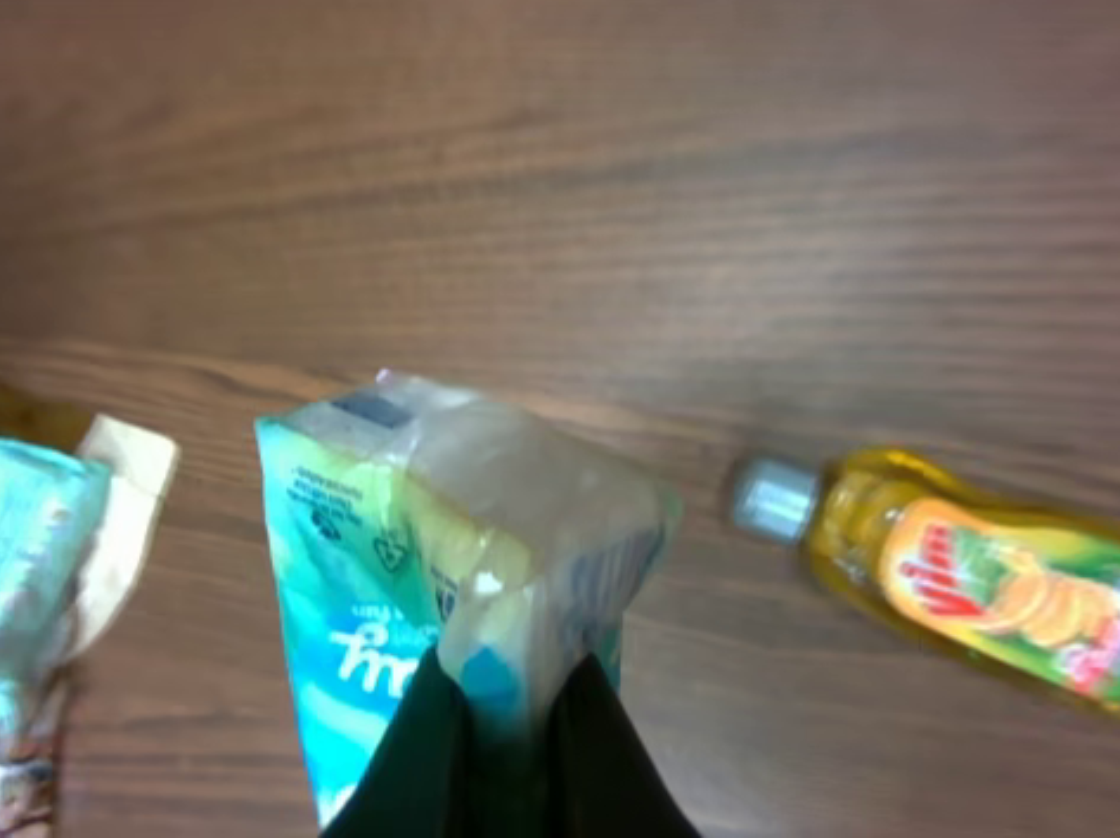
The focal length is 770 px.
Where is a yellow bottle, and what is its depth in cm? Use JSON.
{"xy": [1047, 592], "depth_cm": 24.2}
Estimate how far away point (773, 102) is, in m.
0.307
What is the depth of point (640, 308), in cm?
31.6
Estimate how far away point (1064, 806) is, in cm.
28.0
